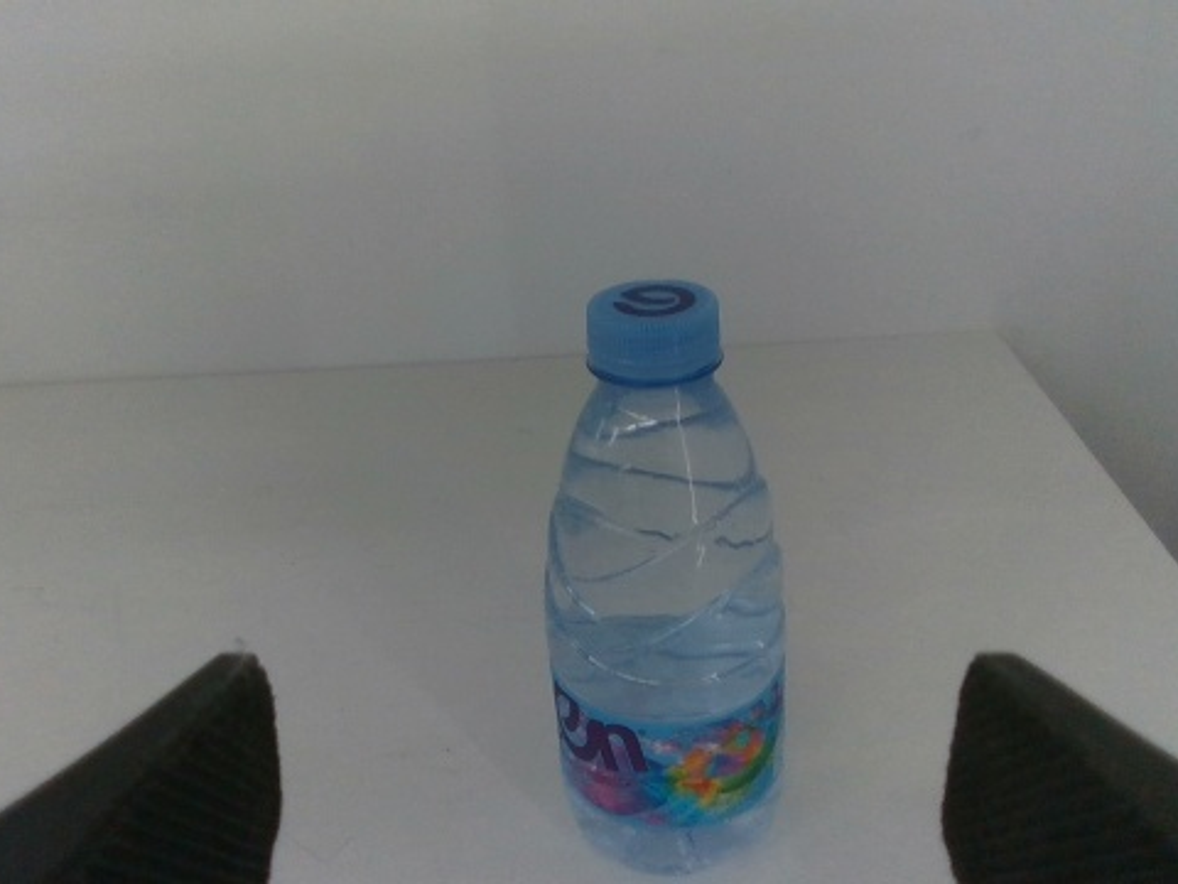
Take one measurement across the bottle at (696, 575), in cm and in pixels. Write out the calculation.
Actual span: about 6.1 cm
Opposite edges: (546, 575), (781, 575)
Apparent span = 781 - 546 = 235 px
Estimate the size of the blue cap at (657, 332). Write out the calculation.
Actual span: about 2.9 cm
Opposite edges: (587, 332), (717, 332)
Apparent span = 717 - 587 = 130 px
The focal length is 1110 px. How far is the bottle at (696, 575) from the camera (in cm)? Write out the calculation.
Distance = focal length * actual span / apparent span = 1110 * 6.1 / 235 = 28.8 cm
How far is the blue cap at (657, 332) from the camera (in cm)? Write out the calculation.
Distance = focal length * actual span / apparent span = 1110 * 2.9 / 130 = 24.8 cm
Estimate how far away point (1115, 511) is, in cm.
47.5
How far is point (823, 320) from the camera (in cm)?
63.9
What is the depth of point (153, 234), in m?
0.63
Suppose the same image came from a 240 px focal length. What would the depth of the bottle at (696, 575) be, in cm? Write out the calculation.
Distance = focal length * actual span / apparent span = 240 * 6.1 / 235 = 6.2 cm
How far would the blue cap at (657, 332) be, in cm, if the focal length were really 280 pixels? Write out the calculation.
Distance = focal length * actual span / apparent span = 280 * 2.9 / 130 = 6.2 cm
